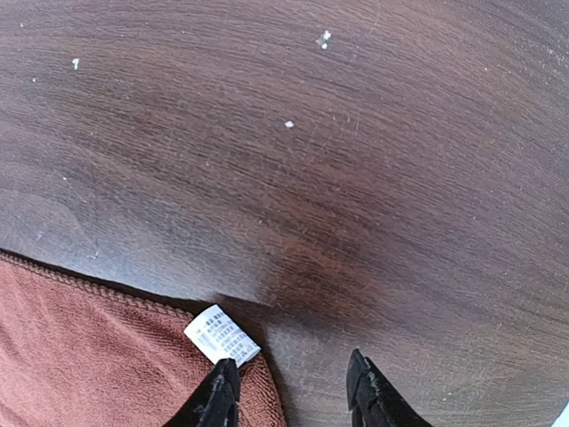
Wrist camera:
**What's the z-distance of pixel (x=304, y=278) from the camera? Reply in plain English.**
Estimated at 10.7 centimeters.

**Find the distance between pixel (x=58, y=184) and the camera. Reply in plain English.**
Roughly 11.0 centimeters.

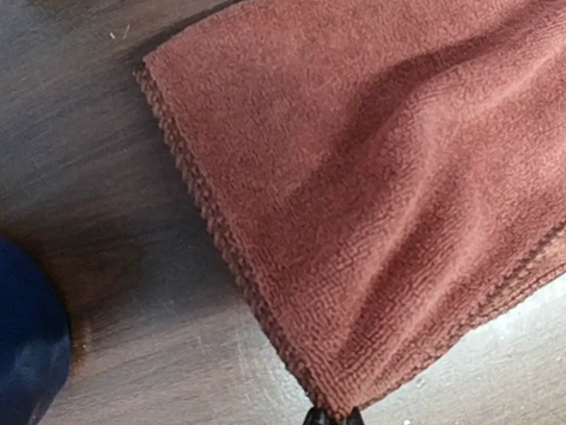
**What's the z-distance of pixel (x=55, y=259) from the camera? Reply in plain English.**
Estimated at 14.7 centimeters.

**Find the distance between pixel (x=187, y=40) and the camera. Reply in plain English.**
Roughly 13.4 centimeters.

